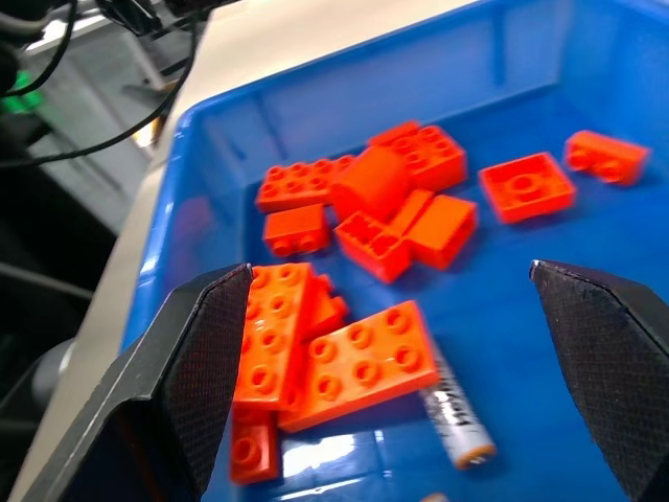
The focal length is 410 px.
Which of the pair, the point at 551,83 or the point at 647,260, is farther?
the point at 551,83

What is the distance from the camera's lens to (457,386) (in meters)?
0.144

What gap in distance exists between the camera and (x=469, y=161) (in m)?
0.231

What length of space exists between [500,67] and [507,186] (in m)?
0.097

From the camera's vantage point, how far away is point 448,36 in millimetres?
234

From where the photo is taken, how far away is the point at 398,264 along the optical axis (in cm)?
18.4

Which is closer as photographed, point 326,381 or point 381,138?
point 326,381

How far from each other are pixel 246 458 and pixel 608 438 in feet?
0.377

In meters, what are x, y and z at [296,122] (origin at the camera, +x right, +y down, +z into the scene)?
(-0.020, -0.078, 0.252)

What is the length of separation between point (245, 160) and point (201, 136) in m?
0.032

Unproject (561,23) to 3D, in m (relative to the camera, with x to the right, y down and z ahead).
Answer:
(0.126, -0.123, 0.221)

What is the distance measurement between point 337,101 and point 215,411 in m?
0.211

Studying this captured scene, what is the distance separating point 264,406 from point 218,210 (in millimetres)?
121

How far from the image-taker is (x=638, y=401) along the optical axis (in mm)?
66

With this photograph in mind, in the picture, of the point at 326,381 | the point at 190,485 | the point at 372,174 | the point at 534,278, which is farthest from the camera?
the point at 372,174

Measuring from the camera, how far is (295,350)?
0.509 feet

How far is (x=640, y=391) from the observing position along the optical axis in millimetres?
65

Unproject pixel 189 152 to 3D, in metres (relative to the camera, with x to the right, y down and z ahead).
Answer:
(-0.075, -0.053, 0.221)

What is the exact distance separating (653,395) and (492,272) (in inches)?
4.55

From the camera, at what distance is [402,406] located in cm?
14.9

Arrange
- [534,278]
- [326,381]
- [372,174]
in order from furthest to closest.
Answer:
1. [372,174]
2. [326,381]
3. [534,278]

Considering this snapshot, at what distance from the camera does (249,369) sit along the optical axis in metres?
0.150

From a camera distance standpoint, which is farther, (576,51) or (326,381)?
(576,51)
